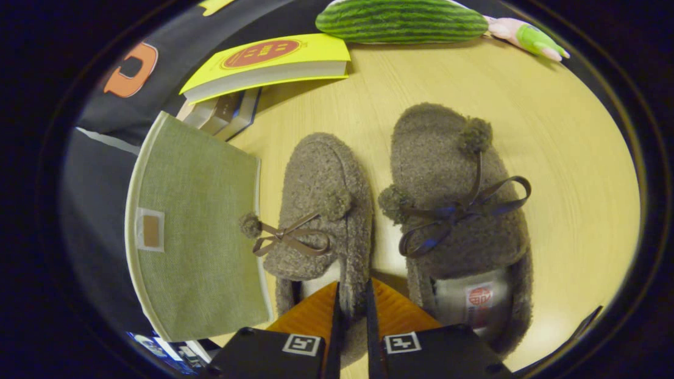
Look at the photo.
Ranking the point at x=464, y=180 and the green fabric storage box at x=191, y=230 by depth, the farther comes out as the green fabric storage box at x=191, y=230.
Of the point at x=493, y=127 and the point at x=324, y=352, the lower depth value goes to the point at x=324, y=352.
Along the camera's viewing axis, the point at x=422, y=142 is 0.120 m out.
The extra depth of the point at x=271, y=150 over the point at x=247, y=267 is 0.079 m.
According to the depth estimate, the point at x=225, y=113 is 0.294 m from the camera.
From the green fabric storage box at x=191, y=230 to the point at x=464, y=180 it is 0.229 m.
